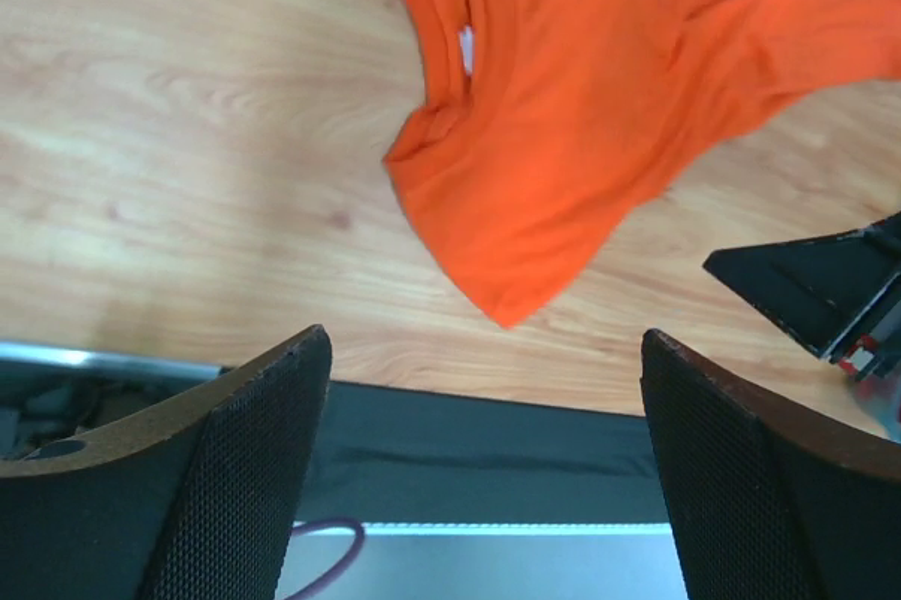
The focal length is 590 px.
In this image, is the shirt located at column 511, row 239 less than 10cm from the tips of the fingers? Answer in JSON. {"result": false}
